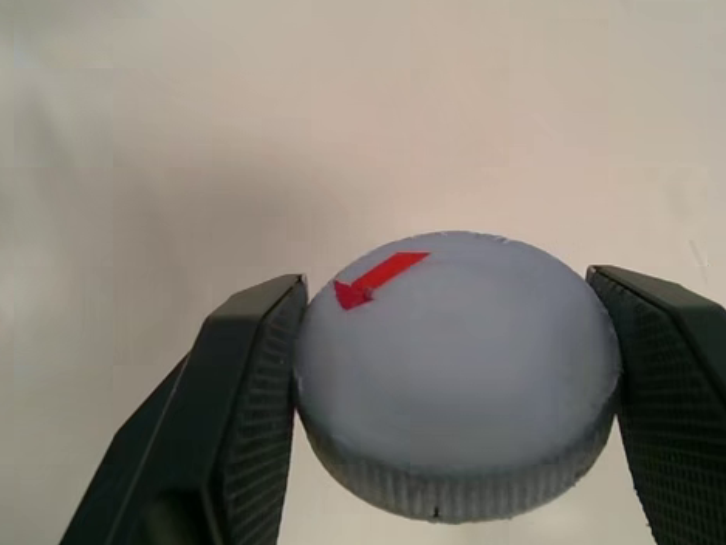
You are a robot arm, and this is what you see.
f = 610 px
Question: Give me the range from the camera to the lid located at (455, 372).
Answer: 7.9 cm

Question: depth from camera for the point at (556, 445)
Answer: 7.4 cm

